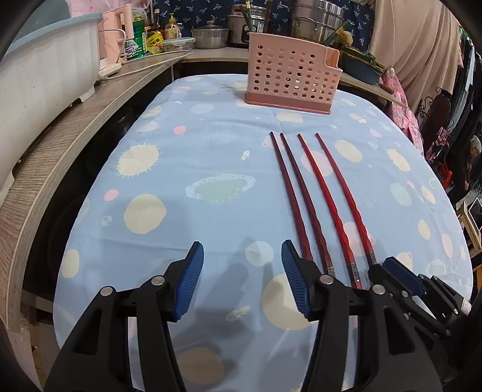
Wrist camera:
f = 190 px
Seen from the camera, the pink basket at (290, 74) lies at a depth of 278 mm.
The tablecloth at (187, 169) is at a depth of 211 mm.
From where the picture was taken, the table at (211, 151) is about 233 mm away.
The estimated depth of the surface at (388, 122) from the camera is 388 mm.
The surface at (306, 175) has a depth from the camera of 217 mm.
